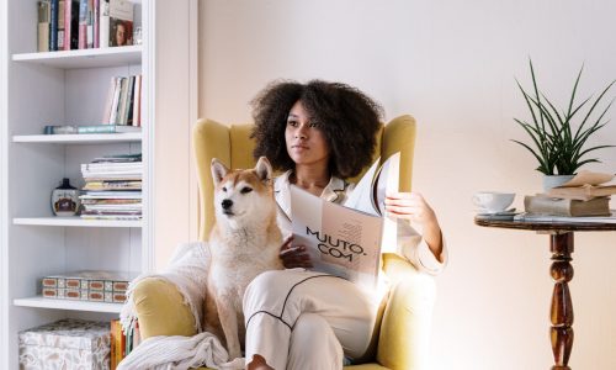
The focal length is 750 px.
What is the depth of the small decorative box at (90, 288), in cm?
275.4
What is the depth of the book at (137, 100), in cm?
272.1
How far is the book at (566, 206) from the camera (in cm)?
194.4
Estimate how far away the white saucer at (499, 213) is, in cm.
203.3
